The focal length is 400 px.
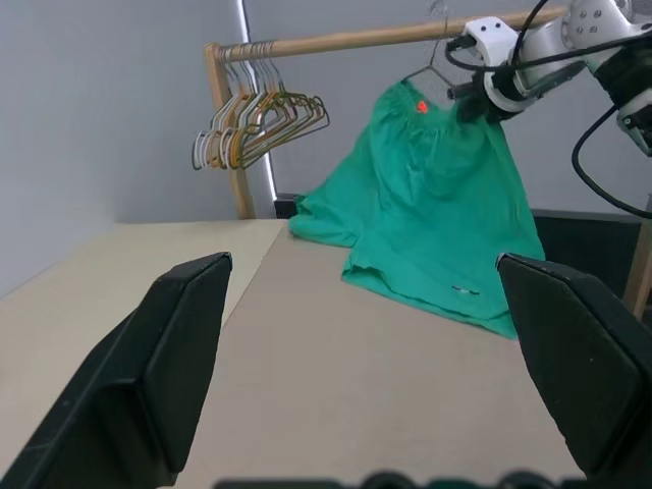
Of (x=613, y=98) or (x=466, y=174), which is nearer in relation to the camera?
(x=613, y=98)

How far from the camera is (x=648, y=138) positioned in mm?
353

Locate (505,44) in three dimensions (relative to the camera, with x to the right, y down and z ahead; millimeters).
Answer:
(195, -222, 431)

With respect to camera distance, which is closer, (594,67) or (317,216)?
(594,67)

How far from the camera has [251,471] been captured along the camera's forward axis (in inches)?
11.75

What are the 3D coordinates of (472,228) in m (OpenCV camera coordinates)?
(0.204, -0.027, 0.563)

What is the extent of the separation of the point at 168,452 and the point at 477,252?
21.12 inches

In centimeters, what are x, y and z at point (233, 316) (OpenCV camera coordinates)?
(-11.7, 8.7, 50.6)

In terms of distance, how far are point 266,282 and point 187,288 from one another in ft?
1.639

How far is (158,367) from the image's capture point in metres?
0.062

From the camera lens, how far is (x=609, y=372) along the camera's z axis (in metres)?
0.064

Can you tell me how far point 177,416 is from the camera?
0.226 feet

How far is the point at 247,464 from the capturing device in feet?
0.998

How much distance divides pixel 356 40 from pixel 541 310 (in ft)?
2.247

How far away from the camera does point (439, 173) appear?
565 mm

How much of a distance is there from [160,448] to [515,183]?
0.528 metres

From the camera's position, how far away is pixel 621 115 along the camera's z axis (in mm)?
366

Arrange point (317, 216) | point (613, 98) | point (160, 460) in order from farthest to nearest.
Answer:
1. point (317, 216)
2. point (613, 98)
3. point (160, 460)

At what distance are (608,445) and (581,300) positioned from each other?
0.024m

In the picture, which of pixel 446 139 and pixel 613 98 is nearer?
pixel 613 98

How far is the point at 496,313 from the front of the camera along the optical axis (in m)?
0.447

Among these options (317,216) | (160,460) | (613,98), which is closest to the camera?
(160,460)
